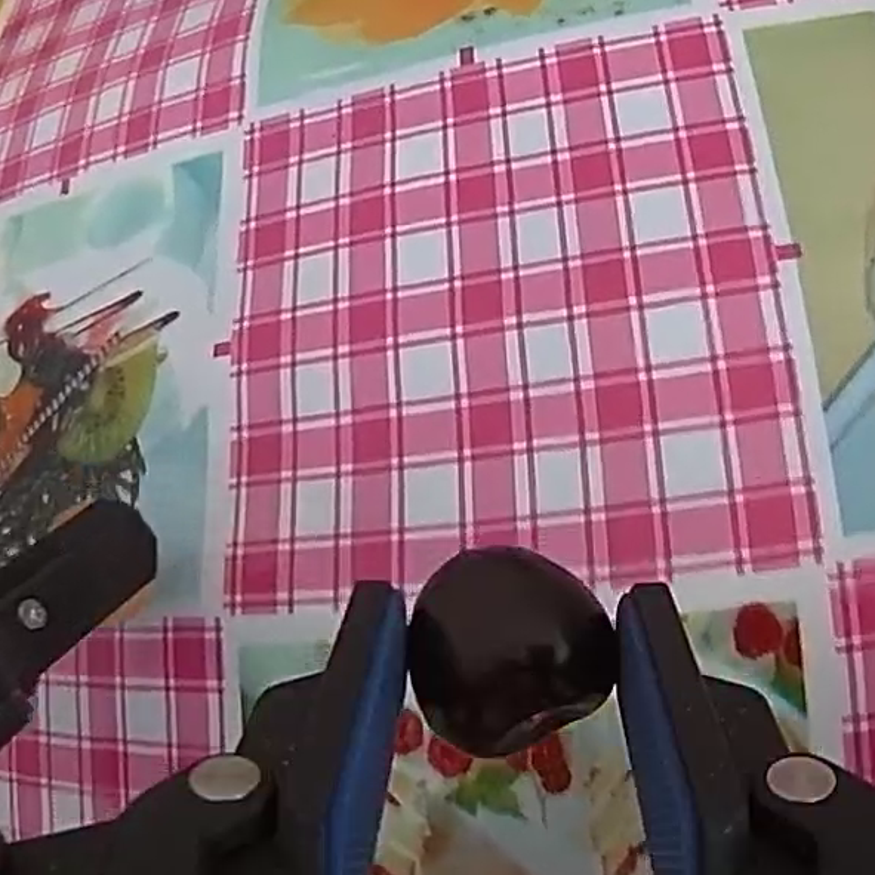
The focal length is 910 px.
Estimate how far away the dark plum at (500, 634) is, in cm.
12.7
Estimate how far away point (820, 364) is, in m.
0.169
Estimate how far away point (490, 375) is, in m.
0.187
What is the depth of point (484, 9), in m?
0.219
